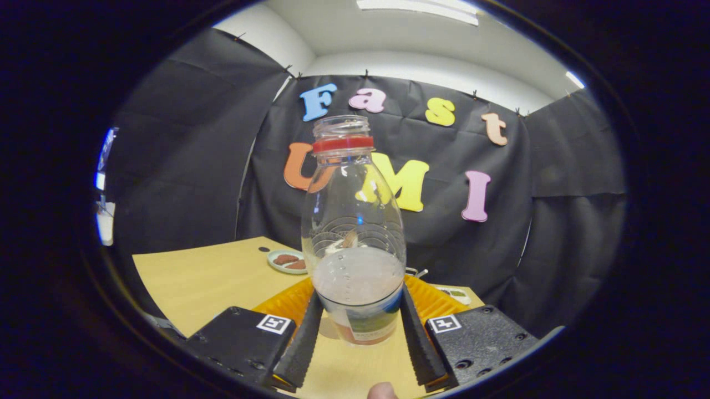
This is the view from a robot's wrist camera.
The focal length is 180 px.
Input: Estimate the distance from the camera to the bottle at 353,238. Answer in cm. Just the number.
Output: 8.8
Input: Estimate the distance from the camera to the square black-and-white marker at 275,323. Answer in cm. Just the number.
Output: 6.4
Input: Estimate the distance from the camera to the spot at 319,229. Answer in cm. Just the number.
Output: 9.1
